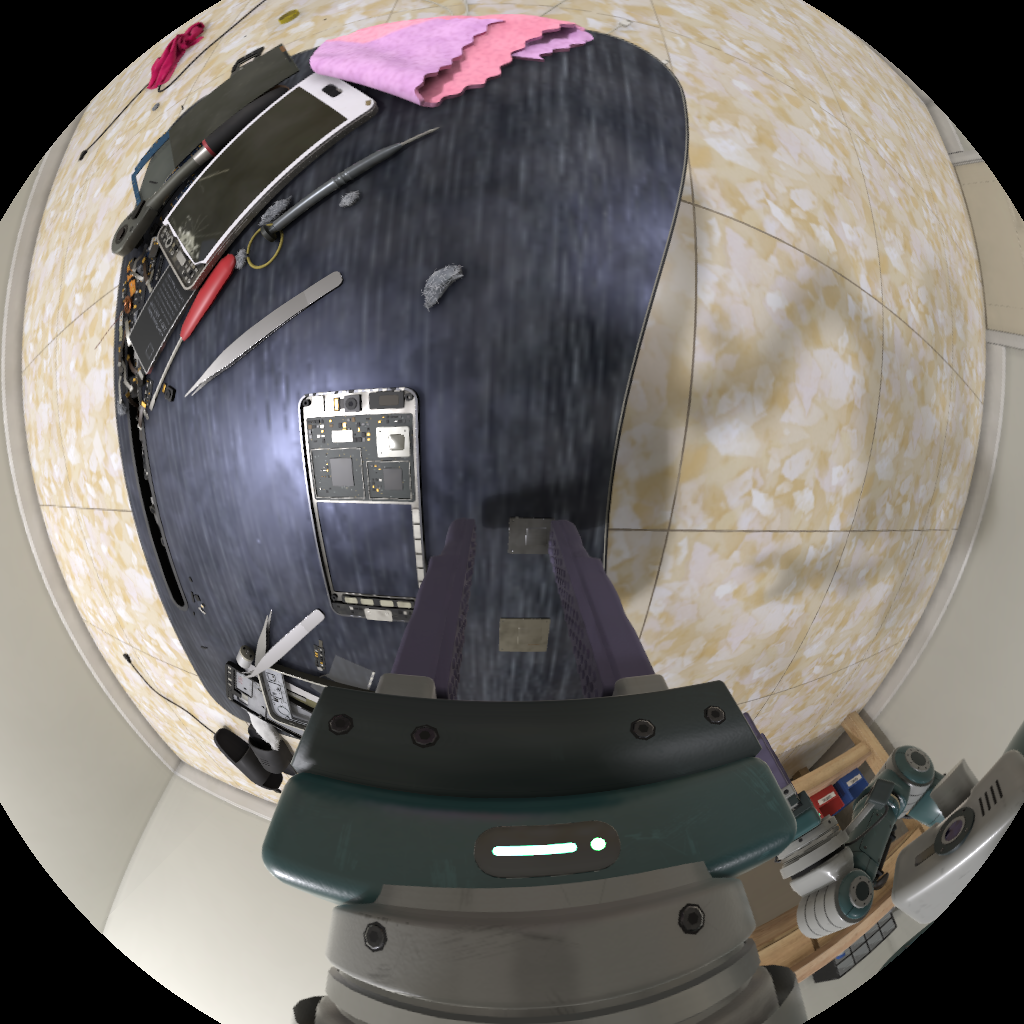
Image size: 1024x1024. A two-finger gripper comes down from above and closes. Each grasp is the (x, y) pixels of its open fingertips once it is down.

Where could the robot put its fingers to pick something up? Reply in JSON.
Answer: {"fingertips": [[229, 328], [245, 375]]}

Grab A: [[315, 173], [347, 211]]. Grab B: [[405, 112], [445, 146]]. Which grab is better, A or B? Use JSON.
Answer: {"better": "A", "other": "slips"}

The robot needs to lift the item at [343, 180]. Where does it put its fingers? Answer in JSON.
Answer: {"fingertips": [[337, 166], [357, 195]]}

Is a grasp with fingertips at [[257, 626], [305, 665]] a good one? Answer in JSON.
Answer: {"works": true}

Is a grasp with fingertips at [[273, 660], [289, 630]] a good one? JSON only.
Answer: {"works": false, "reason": "too_narrow"}

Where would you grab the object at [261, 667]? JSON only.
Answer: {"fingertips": [[270, 627], [301, 656]]}

